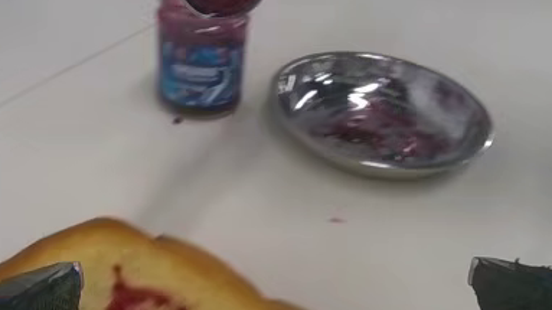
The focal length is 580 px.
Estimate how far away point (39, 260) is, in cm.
24.2
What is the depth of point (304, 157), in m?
0.348
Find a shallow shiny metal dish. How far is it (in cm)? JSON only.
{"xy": [384, 111], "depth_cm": 39.0}
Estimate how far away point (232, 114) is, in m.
0.379
